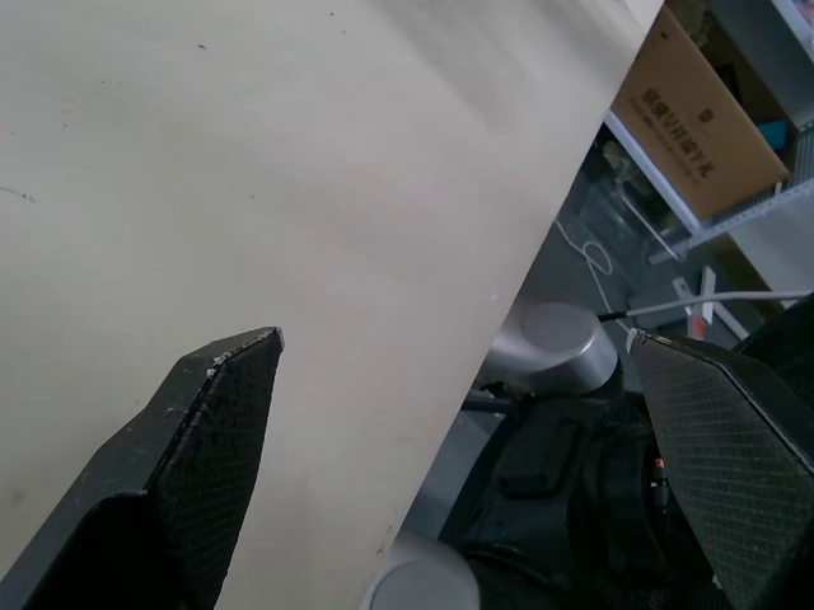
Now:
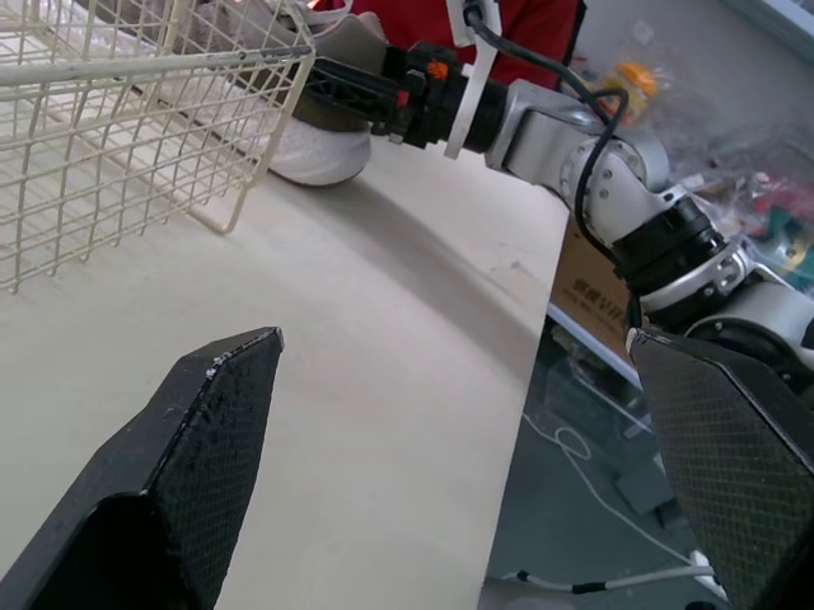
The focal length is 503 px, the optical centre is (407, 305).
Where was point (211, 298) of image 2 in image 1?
out of view
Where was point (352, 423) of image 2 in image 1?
[464, 75]
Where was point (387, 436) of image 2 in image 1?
[490, 96]
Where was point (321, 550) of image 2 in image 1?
[439, 149]
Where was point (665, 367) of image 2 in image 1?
on the gripper
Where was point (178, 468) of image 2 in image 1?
on the gripper
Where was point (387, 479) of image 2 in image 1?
[489, 125]
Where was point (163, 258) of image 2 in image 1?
out of view
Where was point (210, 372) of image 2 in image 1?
on the gripper
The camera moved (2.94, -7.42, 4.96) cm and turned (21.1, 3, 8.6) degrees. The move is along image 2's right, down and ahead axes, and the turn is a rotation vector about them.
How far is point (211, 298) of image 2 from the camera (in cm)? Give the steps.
Same point in image 1: out of view, so can't triangulate
Depth ≈ 23.6 cm
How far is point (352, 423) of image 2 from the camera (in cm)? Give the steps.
Same point in image 1: (464, 75)
Lens distortion: small
With the camera's turn undone = (464, 75) rotated by (-21.1, -3, -8.6) degrees = (415, 271)
Parallax in y = 271 − 423 = -152 px
Pixels from centre = 271 − 305 = -34 px
Depth = (focal length × move down − pixels from centre × move ahead) ÷ parallax = (503 × (-7.42) − (-34) × 4.96) ÷ (-152) = (-3732.26 − (-168.64)) ÷ (-152) = -3563.62 ÷ (-152) = 23.4 cm
